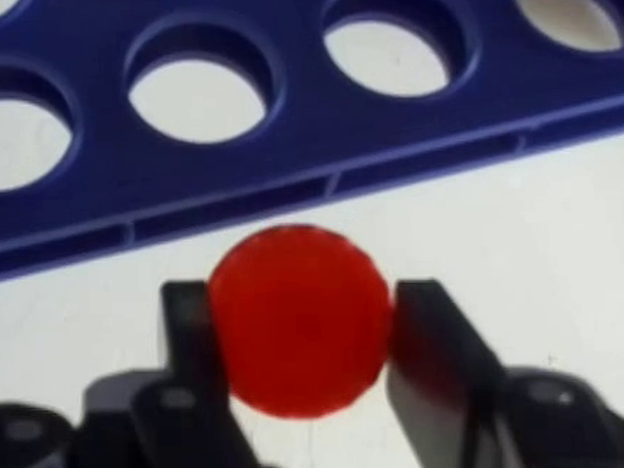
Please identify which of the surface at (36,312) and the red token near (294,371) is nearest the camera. the red token near (294,371)
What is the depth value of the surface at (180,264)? around 377 millimeters
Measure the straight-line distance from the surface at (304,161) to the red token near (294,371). around 34 millimeters
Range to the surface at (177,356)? around 137 millimeters
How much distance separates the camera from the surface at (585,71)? around 185 millimeters
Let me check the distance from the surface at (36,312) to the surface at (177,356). around 193 millimeters
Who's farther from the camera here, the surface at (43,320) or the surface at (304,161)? the surface at (43,320)
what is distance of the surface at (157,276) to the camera around 366 millimeters
